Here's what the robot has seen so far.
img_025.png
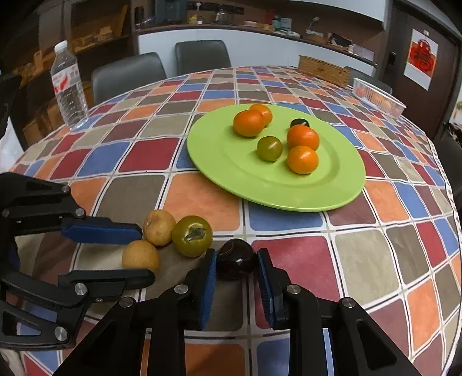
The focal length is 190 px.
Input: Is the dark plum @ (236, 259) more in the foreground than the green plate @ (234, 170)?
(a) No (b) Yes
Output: b
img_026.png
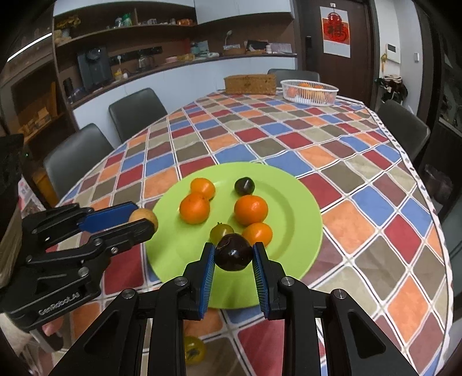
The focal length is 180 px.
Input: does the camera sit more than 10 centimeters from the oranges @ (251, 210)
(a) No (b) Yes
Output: b
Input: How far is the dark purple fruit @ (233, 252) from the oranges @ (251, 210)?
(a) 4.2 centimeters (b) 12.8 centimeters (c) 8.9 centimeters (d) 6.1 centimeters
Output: c
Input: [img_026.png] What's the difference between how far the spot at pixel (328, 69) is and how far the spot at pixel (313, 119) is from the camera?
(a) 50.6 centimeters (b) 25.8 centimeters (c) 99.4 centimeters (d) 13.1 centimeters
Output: c
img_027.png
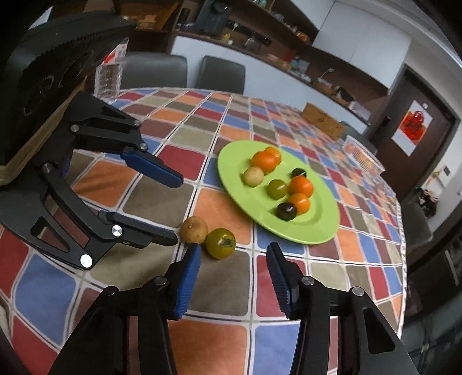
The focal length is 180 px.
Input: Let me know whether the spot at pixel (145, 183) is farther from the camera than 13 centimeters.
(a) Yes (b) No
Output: a
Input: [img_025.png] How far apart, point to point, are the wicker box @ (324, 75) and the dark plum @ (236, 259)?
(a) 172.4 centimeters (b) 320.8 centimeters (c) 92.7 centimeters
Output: c
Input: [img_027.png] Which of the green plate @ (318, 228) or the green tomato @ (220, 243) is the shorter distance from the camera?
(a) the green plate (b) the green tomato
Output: b
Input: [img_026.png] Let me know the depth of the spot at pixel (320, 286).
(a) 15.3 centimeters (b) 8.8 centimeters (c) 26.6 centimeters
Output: a
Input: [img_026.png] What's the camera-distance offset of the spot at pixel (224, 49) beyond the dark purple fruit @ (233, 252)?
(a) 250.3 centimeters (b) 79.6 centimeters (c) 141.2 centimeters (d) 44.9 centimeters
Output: c
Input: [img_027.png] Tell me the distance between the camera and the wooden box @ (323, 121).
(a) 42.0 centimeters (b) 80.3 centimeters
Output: b
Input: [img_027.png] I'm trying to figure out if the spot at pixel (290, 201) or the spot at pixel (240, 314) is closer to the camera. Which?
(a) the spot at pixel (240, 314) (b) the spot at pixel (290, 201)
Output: a
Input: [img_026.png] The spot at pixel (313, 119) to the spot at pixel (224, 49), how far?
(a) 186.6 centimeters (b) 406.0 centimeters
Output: a
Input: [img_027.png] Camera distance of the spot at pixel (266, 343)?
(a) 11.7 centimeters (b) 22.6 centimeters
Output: a
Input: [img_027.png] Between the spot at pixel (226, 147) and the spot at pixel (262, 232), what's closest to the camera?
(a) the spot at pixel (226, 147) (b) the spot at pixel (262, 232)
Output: b
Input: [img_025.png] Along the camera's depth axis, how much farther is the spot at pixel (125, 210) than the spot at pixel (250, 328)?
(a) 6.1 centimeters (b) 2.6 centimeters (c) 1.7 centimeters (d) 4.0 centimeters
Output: a
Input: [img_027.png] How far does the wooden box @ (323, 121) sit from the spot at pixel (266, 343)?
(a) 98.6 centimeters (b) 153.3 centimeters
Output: a
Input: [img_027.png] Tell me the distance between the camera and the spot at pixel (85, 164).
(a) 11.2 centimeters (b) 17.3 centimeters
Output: b
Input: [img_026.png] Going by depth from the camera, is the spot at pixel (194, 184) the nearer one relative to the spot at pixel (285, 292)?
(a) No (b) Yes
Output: a
